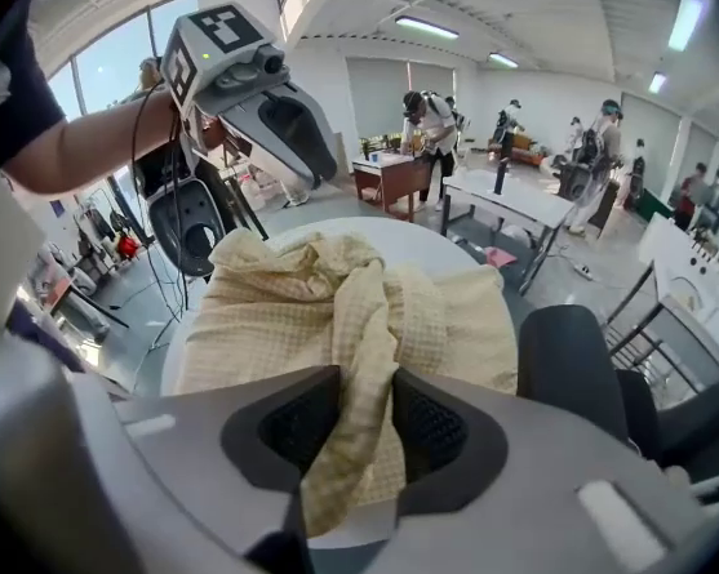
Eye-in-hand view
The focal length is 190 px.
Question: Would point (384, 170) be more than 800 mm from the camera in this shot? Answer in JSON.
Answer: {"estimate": true}

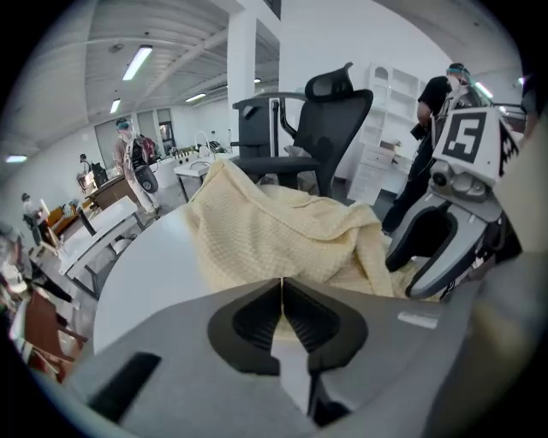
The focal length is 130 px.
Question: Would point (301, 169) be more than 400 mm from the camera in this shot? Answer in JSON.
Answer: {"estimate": false}

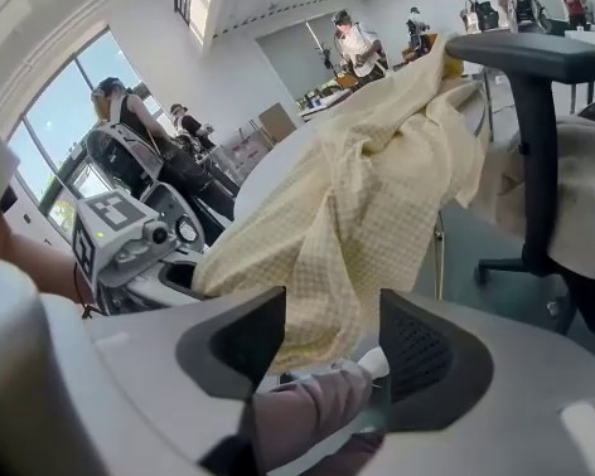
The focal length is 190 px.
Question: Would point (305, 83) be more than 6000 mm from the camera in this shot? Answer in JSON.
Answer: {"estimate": false}

